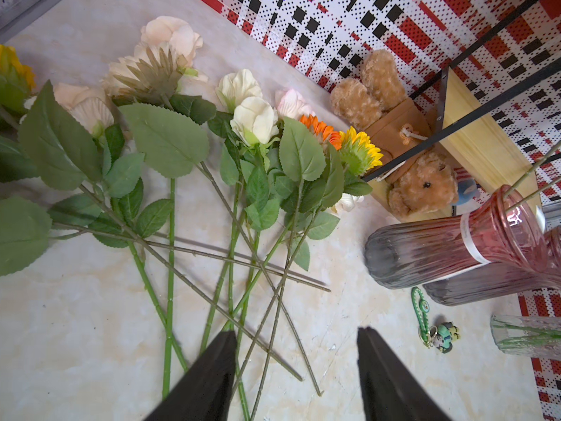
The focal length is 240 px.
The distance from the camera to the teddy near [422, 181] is 41.9 cm.
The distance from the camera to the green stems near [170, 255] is 28.1 cm.
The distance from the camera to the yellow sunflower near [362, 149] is 37.7 cm.
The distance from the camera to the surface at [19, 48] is 28.7 cm.
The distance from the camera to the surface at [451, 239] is 30.1 cm.
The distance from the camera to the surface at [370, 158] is 38.4 cm.
